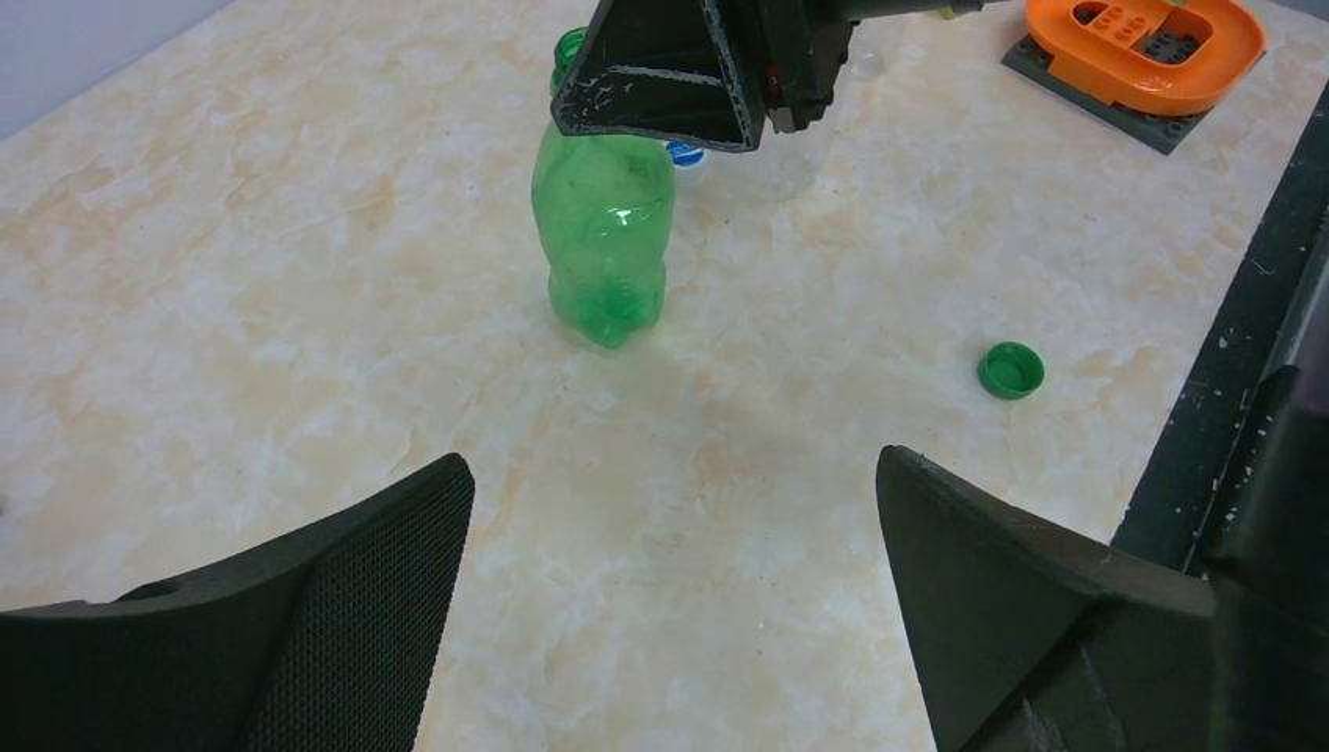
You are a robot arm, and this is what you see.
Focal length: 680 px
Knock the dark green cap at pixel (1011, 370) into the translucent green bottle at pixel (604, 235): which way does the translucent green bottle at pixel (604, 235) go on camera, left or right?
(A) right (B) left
B
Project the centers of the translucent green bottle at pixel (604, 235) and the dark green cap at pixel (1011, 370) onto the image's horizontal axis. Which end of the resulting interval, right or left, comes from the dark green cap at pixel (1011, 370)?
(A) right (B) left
A
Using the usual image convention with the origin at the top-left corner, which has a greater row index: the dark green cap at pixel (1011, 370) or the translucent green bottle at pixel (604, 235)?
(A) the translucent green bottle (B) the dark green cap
B
